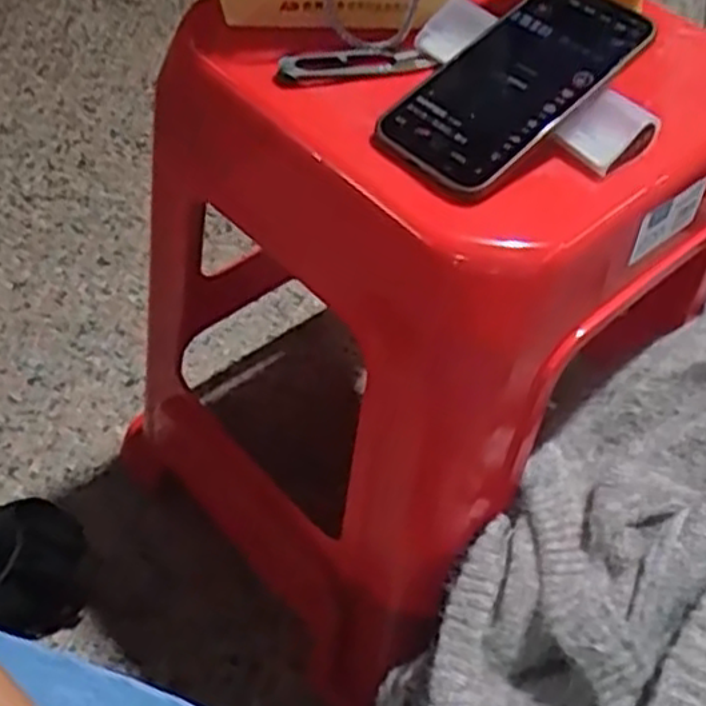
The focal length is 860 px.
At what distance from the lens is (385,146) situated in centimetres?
45.2

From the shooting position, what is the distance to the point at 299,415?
91.2cm

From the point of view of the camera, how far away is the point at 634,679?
497 millimetres

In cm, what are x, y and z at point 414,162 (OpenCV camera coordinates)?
(3.2, -9.8, 44.1)

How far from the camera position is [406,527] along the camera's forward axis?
24.20 inches

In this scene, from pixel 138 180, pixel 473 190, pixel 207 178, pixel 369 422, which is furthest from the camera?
pixel 138 180

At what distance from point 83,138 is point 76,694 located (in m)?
0.859

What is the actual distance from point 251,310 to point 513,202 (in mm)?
590

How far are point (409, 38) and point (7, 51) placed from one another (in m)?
0.906

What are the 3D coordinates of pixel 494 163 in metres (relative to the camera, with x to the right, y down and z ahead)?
(0.071, -0.095, 0.428)

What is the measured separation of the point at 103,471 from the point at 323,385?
242mm

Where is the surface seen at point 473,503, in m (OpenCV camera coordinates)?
(0.082, 0.103, 0.586)

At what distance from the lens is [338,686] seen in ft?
2.356

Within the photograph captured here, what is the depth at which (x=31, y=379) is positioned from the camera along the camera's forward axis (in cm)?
91.6

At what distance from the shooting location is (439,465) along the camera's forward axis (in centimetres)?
57.9

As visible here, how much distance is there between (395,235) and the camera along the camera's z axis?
444 millimetres

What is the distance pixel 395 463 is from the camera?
588 mm

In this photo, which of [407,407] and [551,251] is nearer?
[551,251]

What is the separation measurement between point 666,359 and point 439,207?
258mm

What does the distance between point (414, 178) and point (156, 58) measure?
937 millimetres

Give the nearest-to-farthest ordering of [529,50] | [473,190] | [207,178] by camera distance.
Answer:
[473,190] < [529,50] < [207,178]

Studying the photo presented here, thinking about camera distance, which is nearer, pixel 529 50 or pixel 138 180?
pixel 529 50
